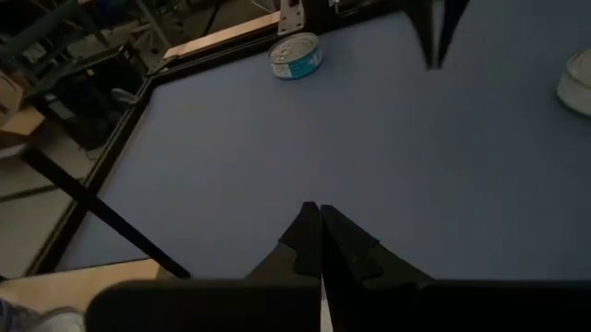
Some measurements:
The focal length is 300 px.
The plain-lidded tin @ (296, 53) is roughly 78mm across.
